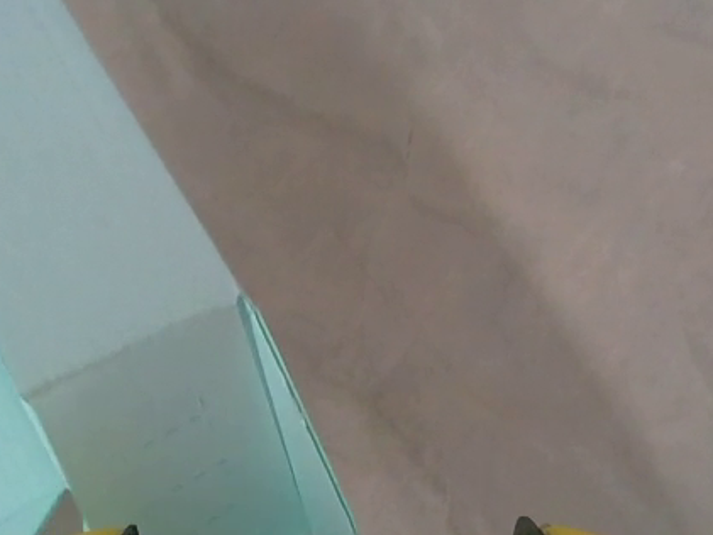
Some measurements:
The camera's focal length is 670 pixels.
Which is further into the scene, the point at (544,53) or the box at pixel (175,413)? Return JSON.
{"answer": "point at (544,53)"}
From the camera, how far is the point at (254,520)? Answer in cm. Return JSON.
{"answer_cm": 11.3}
So how far is the point at (141,378) from the box at pixel (175,413)? Answer in cm. Return JSON.
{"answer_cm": 0.8}
Which is closest to the camera between the point at (141,378) and the point at (708,308)? Return JSON.
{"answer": "point at (141,378)"}
